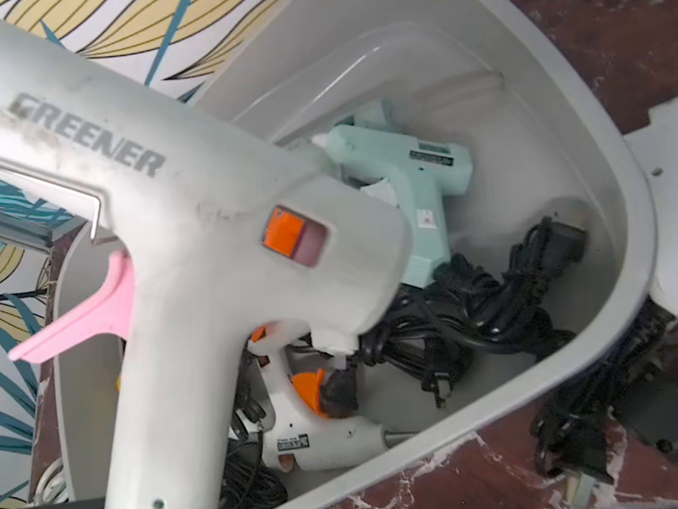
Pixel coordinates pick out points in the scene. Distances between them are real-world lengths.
How far would I have to move to get from the spot at x=624, y=482 to the spot at x=656, y=7 in a straight line?
Answer: roughly 10.3 inches
How far would I have to move to get from the spot at x=460, y=206 to the spot at x=146, y=173 in a straight line?
Answer: roughly 11.7 inches
How far would I have to move to get from the spot at x=587, y=243 to the spot at x=611, y=42 in a straight line?
Answer: roughly 5.1 inches
Please identify which of the spot at x=624, y=482 and the spot at x=656, y=7 is nearest the camera.
Answer: The spot at x=624, y=482, by the look of it.
Along the viewing direction, how far away is the spot at x=587, y=243?
Answer: I'd estimate 13.7 inches.
Give me the range from the camera to the spot at x=460, y=206.
Answer: I'd estimate 15.7 inches.
closest to cam between the spot at x=611, y=42 and the spot at x=146, y=173?
Answer: The closer one is the spot at x=146, y=173.
is the spot at x=584, y=143 closer than 9 inches to the camera
Answer: no
